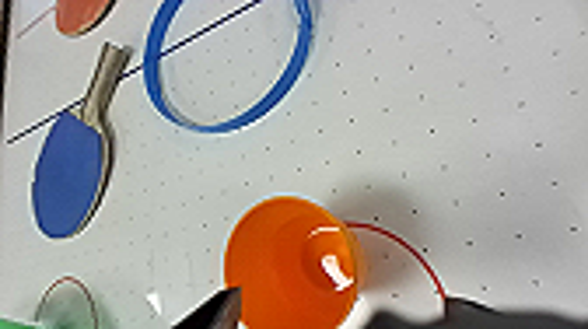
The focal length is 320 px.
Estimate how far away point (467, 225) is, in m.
0.197
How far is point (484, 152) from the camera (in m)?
0.199
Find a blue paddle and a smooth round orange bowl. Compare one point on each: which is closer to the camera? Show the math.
Blue paddle: pixel (75, 162), depth ≈ 39.3 cm
Smooth round orange bowl: pixel (295, 267), depth ≈ 23.5 cm
Depths: 23.5 < 39.3
Answer: smooth round orange bowl
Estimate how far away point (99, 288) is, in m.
0.351
